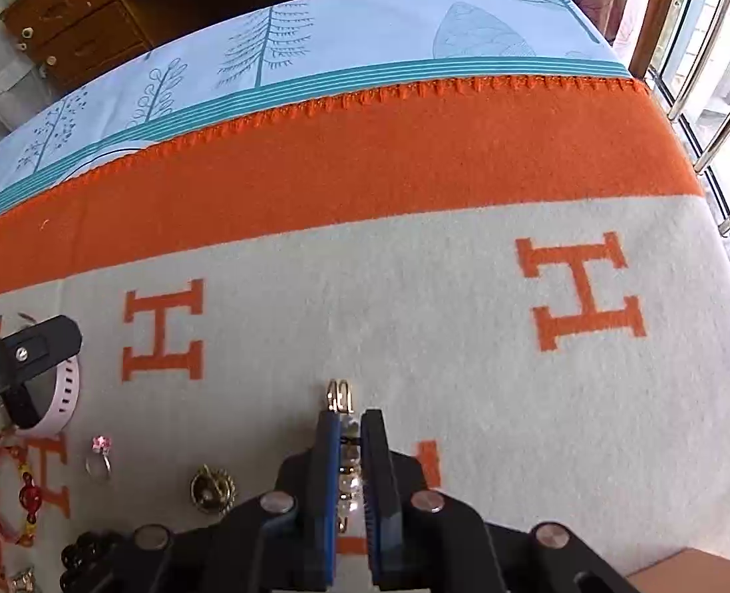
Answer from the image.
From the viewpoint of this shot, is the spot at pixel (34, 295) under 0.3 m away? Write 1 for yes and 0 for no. 1
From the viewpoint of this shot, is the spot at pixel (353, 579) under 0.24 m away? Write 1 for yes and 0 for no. 1
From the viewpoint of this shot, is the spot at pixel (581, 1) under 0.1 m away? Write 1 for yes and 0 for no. 0
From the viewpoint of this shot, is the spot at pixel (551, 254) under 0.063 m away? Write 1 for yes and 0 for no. 0
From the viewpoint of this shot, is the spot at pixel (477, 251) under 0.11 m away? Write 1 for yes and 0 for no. 0
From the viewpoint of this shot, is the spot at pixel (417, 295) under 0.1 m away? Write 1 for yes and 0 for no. 0
